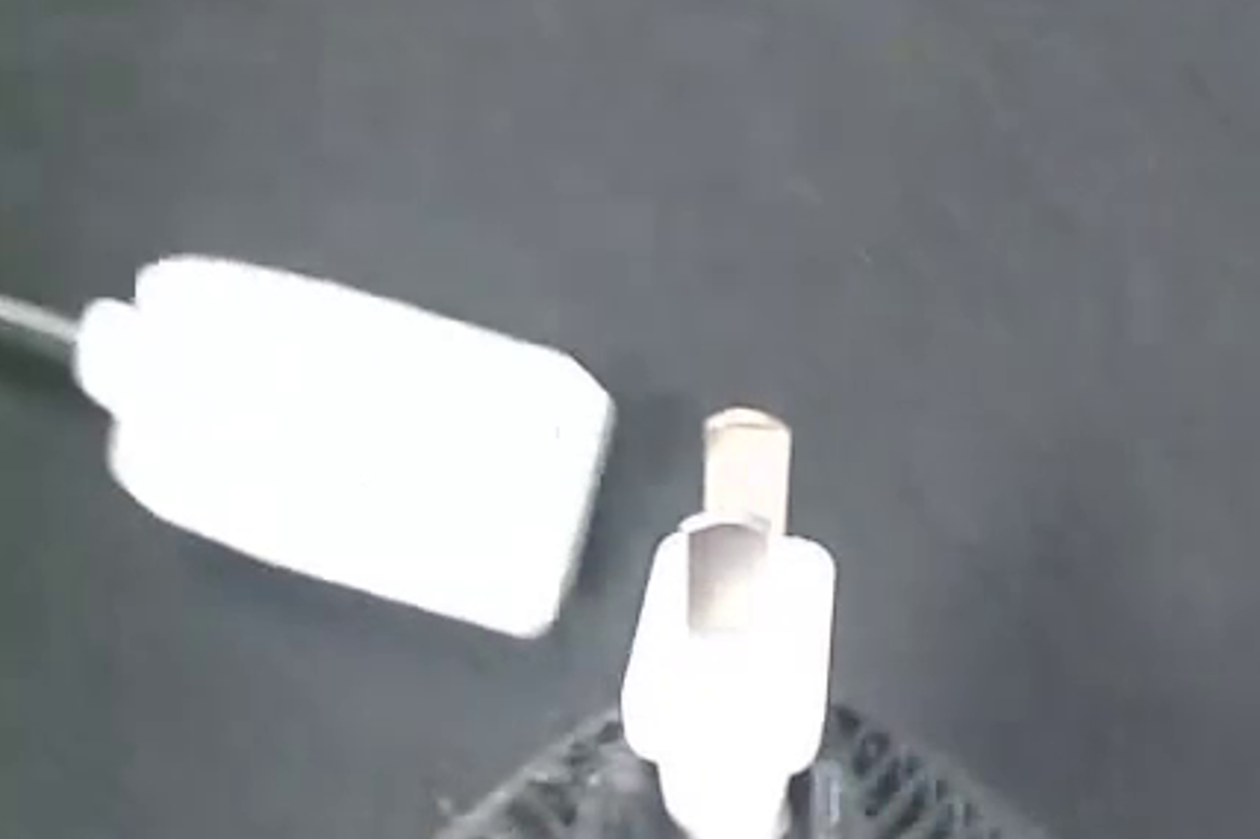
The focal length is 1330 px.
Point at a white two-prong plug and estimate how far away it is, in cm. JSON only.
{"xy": [734, 646], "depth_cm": 11.6}
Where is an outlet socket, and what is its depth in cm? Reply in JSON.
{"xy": [340, 475], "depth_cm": 15.2}
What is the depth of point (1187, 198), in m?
0.180
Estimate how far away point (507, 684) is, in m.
0.174
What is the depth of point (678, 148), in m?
0.171
